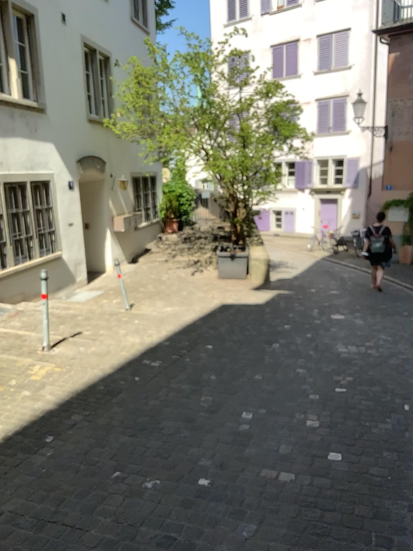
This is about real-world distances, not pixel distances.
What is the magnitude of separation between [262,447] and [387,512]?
863 millimetres

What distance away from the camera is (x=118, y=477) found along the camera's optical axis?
107 inches

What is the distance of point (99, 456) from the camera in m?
2.96

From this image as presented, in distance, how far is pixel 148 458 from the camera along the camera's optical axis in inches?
115

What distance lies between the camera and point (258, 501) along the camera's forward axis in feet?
8.09

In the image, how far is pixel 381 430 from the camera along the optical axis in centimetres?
323

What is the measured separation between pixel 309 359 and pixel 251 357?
60 cm

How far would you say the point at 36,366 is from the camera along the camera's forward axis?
177 inches

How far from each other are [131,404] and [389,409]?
2.01m

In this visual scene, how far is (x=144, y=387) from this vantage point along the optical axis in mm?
4070

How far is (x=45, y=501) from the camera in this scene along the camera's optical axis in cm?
251

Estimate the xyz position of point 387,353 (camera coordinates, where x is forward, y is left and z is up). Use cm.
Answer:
(490, -189, -83)

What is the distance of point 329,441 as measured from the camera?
122 inches

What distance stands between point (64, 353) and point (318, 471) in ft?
10.1

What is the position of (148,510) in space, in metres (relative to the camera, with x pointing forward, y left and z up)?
(2.42, 0.31, -1.23)

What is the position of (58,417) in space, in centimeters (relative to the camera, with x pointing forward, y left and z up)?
(349, 112, -108)
